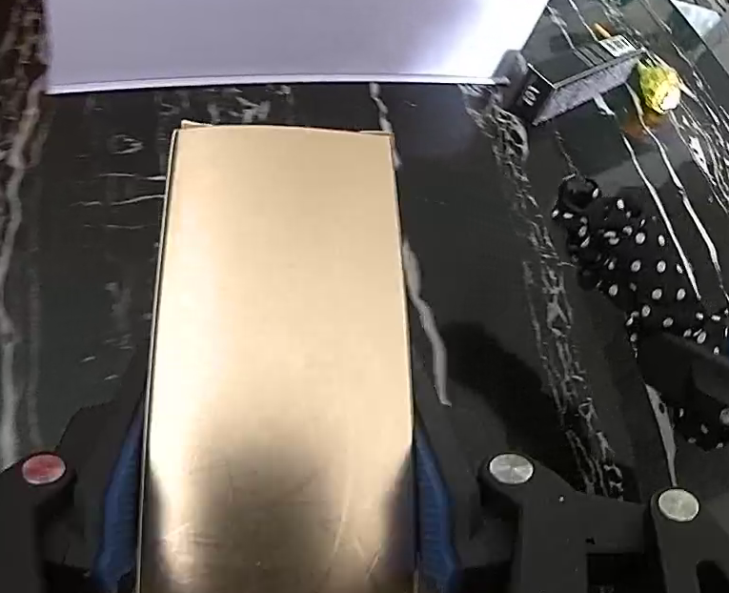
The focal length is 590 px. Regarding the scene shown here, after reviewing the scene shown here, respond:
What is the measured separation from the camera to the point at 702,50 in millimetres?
421

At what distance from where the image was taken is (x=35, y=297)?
16.2 centimetres

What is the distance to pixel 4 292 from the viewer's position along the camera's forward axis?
15.9 centimetres

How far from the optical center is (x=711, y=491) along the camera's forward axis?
8.07 inches

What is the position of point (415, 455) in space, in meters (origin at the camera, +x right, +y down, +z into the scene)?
(0.009, 0.027, 0.096)

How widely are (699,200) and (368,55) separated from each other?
20.9 centimetres

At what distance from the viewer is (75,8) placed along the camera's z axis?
170mm

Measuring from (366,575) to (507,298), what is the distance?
5.80 inches

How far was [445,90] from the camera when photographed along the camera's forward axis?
0.883 feet

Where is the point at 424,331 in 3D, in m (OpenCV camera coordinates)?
(0.021, 0.012, 0.201)

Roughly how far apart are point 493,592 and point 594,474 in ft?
0.45

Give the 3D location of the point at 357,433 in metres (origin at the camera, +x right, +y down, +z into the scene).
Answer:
(-0.001, 0.023, 0.095)

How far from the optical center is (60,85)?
0.20m

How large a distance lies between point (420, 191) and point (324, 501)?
162 mm

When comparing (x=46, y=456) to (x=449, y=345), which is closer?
(x=46, y=456)

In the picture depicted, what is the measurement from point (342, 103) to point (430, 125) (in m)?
0.04

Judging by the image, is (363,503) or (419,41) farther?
(419,41)

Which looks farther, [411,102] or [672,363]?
[411,102]

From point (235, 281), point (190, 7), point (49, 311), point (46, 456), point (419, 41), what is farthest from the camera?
point (419, 41)

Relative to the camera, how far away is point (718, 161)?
0.33 m

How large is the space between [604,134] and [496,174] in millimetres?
94

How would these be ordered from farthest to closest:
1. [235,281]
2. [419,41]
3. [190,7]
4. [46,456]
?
[419,41] → [190,7] → [235,281] → [46,456]

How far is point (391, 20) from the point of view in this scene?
0.23 meters
